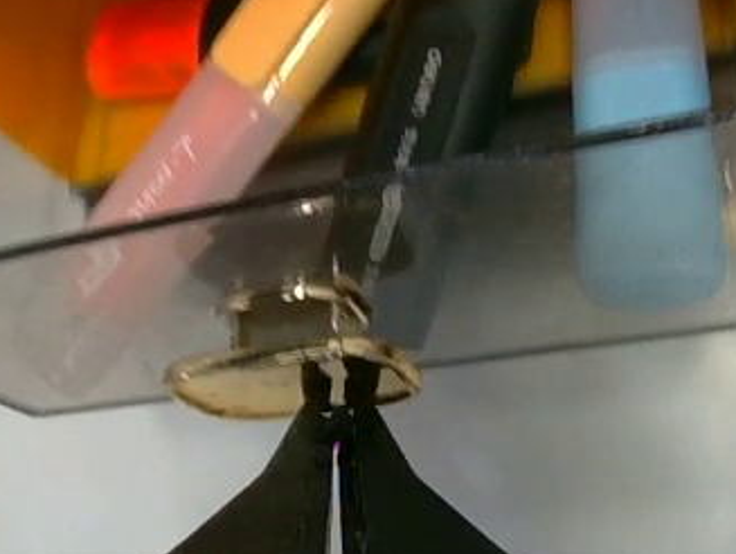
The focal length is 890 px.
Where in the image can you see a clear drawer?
[356,269]

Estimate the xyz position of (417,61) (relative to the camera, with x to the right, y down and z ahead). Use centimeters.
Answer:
(0.9, -3.9, 16.0)

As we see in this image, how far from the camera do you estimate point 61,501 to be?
0.940ft

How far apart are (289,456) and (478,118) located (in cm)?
7.3

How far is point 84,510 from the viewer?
0.282 metres

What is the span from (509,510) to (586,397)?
37 mm

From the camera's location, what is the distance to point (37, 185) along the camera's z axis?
20.7 cm

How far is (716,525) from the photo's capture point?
0.716 ft

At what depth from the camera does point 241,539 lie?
88 millimetres

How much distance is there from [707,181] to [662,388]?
4.96 inches

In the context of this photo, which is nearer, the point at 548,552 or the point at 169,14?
the point at 169,14

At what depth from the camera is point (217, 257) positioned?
137 mm

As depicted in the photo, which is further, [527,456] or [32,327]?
[527,456]

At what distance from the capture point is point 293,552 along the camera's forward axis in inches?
3.32

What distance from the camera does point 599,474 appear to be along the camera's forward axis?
9.17 inches

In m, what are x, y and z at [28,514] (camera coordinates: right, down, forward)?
(-0.113, 0.079, 0.289)

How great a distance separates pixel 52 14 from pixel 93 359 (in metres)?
0.095

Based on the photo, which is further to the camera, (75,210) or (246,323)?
(75,210)
